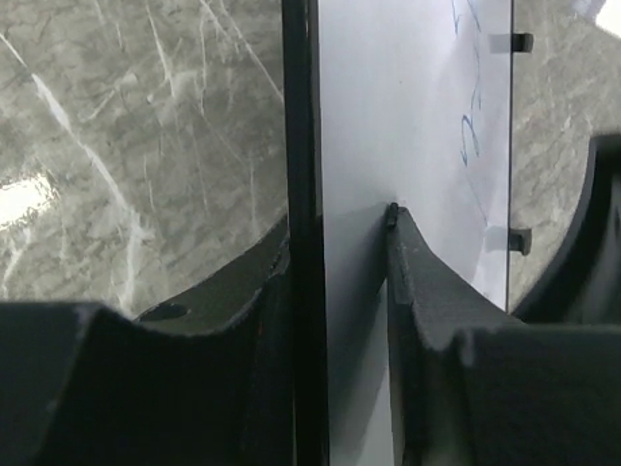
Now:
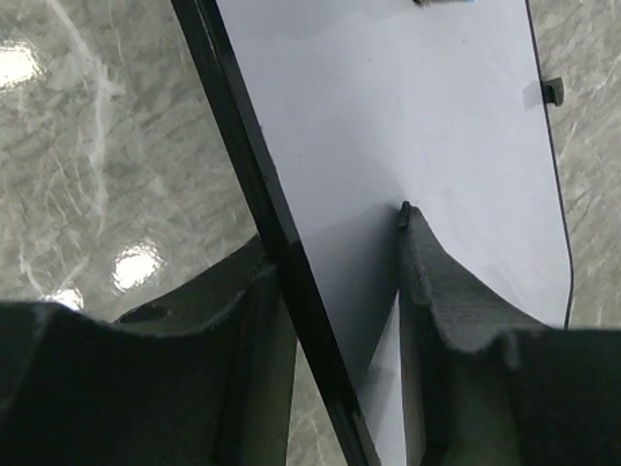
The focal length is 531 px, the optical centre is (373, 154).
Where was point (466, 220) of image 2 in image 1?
hidden
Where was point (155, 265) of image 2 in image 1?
hidden
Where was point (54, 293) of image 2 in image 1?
hidden
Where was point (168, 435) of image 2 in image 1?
on the gripper
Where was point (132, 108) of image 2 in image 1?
[160, 251]
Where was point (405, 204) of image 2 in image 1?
moved
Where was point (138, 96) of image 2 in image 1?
[166, 239]
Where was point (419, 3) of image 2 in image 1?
hidden
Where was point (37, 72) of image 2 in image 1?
[79, 223]
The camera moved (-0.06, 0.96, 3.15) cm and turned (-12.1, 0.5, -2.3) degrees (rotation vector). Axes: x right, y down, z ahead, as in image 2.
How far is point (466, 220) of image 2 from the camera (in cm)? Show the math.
Match in image 1: hidden, so can't triangulate
Depth ≈ 18.9 cm
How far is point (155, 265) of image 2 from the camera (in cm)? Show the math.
Match in image 1: hidden, so can't triangulate
Depth ≈ 28.3 cm
